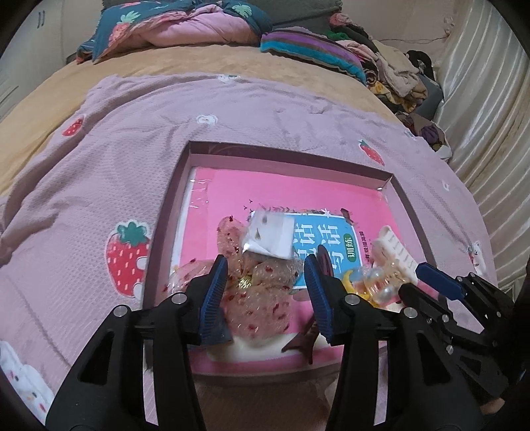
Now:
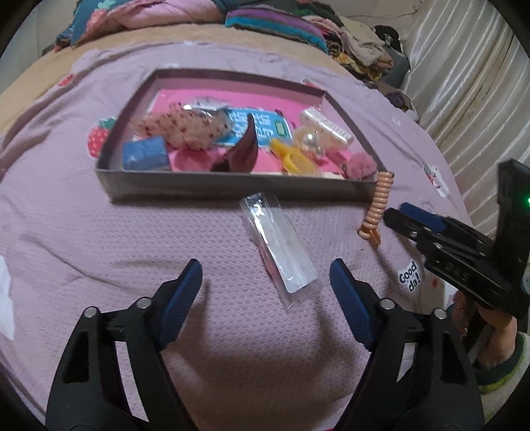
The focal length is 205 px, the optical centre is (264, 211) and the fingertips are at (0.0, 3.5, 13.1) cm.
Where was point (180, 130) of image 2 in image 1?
[241, 295]
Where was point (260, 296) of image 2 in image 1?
out of view
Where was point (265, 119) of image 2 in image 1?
[333, 234]
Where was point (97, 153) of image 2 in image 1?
[125, 289]
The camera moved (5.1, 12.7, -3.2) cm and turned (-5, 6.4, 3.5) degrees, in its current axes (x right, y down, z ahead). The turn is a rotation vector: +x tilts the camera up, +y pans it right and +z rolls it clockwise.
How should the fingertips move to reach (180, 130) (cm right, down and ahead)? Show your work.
In image 1: (241, 295)
Lens distortion: too large to triangulate
Depth ≈ 16.8 cm
Right of the camera ≈ -7.8 cm
Down from the camera ≈ -7.5 cm
From the fingertips = (right, down, depth) - fingertips = (-7.8, -7.5, 16.8) - (0.0, 3.5, 13.1) = (-7.8, -11.0, 3.7) cm
Between the fingers? no
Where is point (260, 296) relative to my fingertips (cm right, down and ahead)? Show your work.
In image 1: out of view, so can't triangulate
Depth ≈ 14.1 cm
Right of the camera ≈ -0.3 cm
Down from the camera ≈ 6.3 cm
From the fingertips = (right, down, depth) - fingertips = (-0.3, 6.3, 14.1) - (0.0, 3.5, 13.1) = (-0.3, 2.8, 1.0) cm
Between the fingers? no
